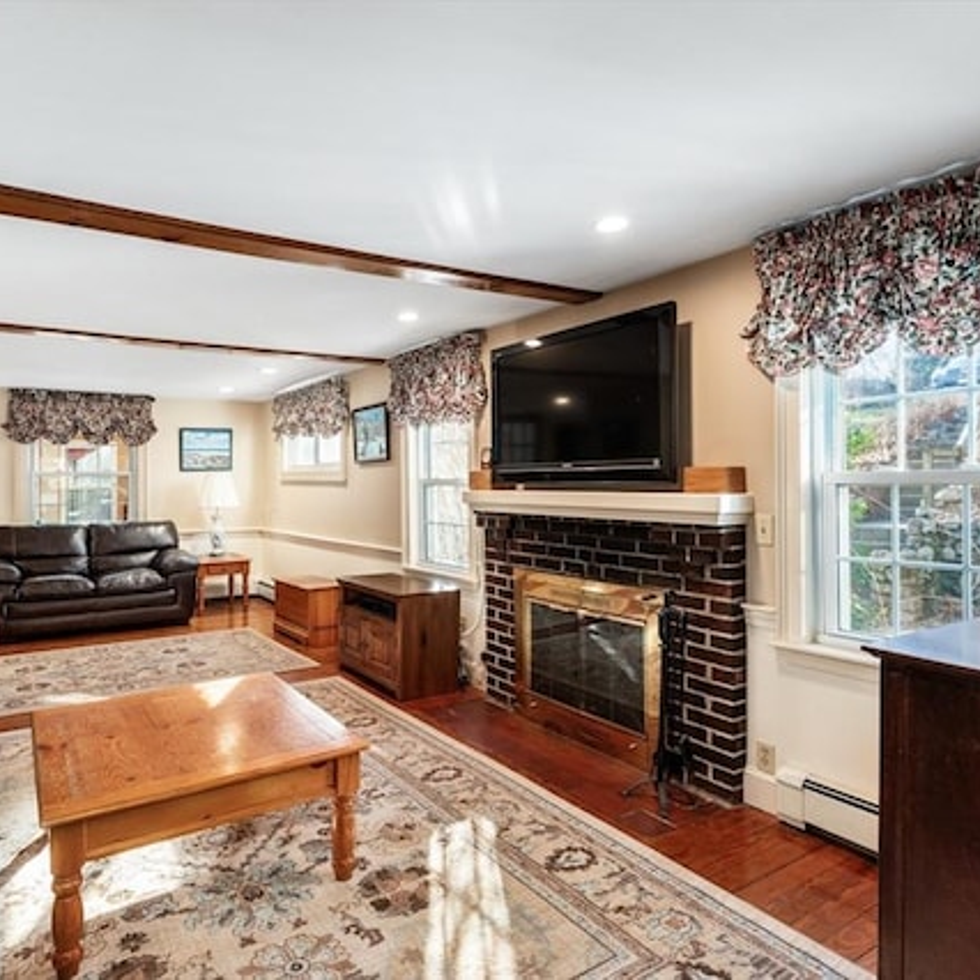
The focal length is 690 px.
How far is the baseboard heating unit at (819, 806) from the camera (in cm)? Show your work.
Endpoints: (774, 791), (878, 830)
Real size ≈ 38.9 cm
Size in the image = √((878 - 774)² + (830 - 791)²) = 111 px
Depth = focal length · real size / size in the image = 690 · 38.9 / 111 = 241.8 cm
